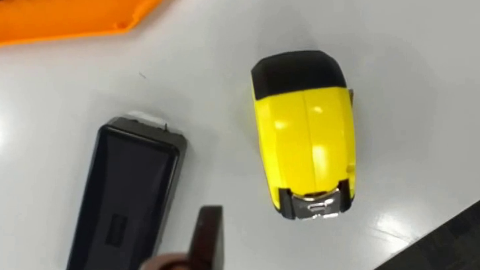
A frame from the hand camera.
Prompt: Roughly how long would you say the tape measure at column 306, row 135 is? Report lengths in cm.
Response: 8.5 cm

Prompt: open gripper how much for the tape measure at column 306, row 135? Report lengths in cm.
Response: 4.6 cm

